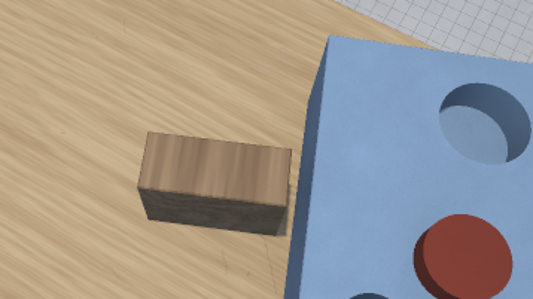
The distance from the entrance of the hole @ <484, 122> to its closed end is 1 inch.
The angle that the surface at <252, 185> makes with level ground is 0°.
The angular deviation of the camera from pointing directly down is 25°.
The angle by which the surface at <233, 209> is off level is 90°.
